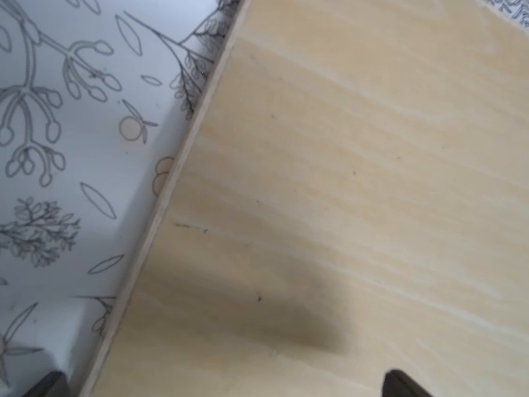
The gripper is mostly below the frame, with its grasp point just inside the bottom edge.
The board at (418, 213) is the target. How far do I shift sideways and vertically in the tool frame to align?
You'd move 3.3 in right and 0.9 in up.
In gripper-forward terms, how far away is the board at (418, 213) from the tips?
Estimated 2.2 in.
